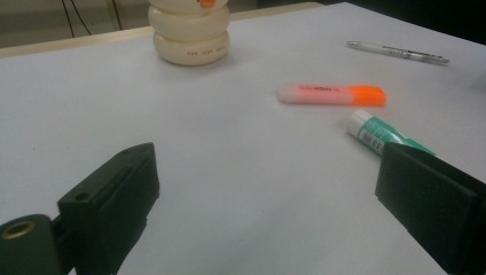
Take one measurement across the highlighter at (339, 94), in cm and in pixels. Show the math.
Real span ≈ 12.0 cm
Edge pixels: (277, 92), (385, 96)
Apparent span = √((385 − 277)² + (96 − 92)²) = 108 px
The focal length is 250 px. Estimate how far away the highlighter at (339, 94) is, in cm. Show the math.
Depth = focal length × real span ÷ apparent span = 250 × 12.0 ÷ 108 = 27.8 cm
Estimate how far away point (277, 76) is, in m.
0.318
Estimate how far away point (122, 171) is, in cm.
7.2
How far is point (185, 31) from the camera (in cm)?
29.1
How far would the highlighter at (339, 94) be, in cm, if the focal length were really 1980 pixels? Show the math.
Depth = focal length × real span ÷ apparent span = 1980 × 12.0 ÷ 108 = 220.0 cm
